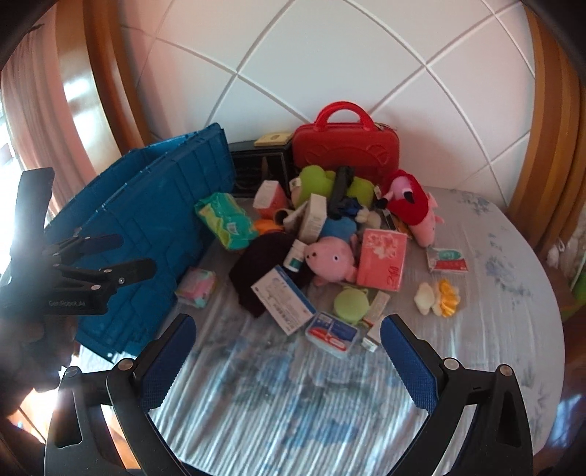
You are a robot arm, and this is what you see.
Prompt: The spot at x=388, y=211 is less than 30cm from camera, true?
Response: nope

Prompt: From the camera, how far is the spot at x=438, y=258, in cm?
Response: 45.0cm

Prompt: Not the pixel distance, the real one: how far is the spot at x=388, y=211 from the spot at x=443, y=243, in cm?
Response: 19.3cm

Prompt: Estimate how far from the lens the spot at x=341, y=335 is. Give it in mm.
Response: 362mm

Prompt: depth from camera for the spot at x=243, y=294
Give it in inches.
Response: 18.5in

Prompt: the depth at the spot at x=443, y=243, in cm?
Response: 50.0cm

